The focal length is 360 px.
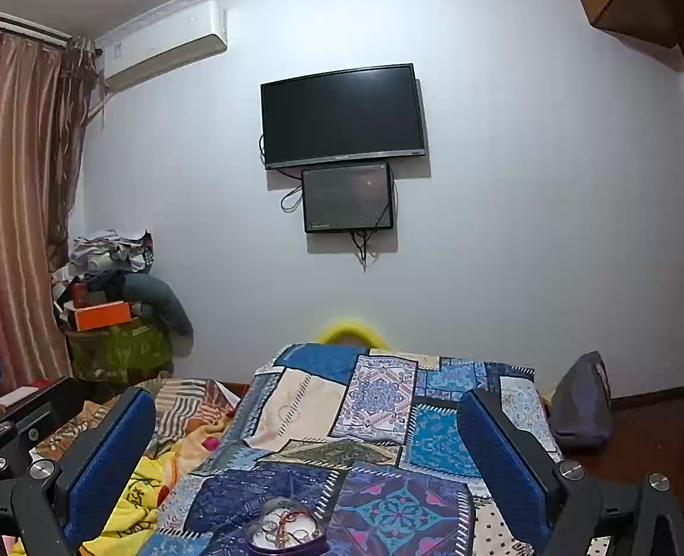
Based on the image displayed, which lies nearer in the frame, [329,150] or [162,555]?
[162,555]

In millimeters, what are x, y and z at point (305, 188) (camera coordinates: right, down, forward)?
(-154, -393, 1560)

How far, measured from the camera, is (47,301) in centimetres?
144.8

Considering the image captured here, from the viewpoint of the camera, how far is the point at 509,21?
4.353ft

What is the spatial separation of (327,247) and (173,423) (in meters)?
0.995

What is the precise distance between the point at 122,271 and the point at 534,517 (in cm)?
185.1

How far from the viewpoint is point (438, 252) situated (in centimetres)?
155.8

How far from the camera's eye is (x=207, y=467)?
1.830 feet

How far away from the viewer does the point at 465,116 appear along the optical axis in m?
1.451

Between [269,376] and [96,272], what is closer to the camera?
[269,376]

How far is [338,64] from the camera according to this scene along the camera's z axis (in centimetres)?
151.7

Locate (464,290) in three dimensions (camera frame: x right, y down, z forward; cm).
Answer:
(54.6, 5.4, 156.1)

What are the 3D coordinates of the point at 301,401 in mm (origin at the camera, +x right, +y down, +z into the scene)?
(-92, 291, 825)

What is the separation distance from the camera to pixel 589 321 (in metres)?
1.455

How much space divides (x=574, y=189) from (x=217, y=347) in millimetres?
1940

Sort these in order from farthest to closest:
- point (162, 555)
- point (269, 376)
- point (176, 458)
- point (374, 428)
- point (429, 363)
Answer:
point (429, 363) → point (269, 376) → point (374, 428) → point (176, 458) → point (162, 555)

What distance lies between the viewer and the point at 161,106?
1710mm

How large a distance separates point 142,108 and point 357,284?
158.9 cm

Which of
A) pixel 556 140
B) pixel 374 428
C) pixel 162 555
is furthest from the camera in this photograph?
pixel 556 140

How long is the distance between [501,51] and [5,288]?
266.7 centimetres

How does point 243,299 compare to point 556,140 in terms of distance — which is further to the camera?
point 243,299

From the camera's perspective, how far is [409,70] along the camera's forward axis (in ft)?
4.598

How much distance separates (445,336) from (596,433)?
84.3 centimetres
